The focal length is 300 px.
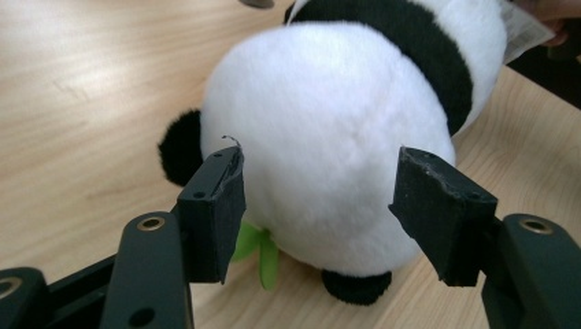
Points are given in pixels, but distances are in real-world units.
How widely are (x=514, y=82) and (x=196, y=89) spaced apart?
0.42 metres

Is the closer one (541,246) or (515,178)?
(541,246)

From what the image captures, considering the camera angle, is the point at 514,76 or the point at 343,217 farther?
the point at 514,76

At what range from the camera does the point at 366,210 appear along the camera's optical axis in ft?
0.44

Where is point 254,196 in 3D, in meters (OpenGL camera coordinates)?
(-0.018, -0.016, -0.145)

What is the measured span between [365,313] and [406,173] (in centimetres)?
10.9

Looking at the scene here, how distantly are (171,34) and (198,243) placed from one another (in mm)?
276

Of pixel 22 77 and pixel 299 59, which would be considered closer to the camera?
pixel 299 59

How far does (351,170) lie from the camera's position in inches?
4.98

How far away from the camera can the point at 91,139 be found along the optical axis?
19.7cm

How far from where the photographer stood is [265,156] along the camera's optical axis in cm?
13.3

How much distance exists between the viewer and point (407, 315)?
174 mm

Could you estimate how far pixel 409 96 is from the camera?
0.14 metres

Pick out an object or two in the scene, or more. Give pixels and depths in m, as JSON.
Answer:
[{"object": "green felt leaf", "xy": [265, 250], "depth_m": 0.163}]

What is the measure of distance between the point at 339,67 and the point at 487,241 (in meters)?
0.09

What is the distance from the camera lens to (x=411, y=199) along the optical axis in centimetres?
9.3

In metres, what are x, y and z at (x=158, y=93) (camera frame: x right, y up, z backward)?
(-0.106, 0.056, -0.236)

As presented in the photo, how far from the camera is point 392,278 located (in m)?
0.19
